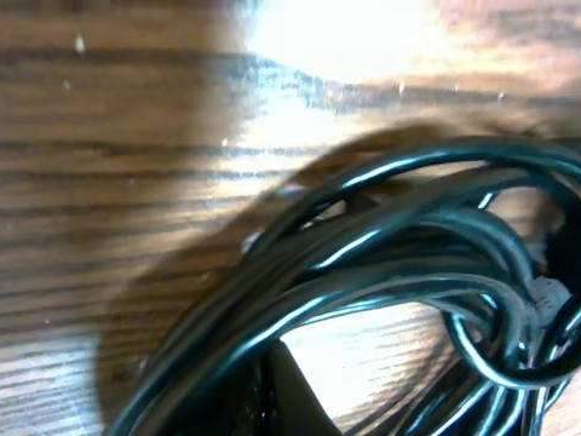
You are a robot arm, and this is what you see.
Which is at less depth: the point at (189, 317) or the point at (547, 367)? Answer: The point at (189, 317) sits closer.
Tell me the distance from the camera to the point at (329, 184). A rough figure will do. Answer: That's 8 cm.
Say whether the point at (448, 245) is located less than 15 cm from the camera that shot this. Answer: yep
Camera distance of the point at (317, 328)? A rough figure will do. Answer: Roughly 10 cm from the viewpoint.
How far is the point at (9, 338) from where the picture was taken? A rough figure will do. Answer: Close to 7 cm.
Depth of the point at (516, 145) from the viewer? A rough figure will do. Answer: Somewhere near 8 cm.
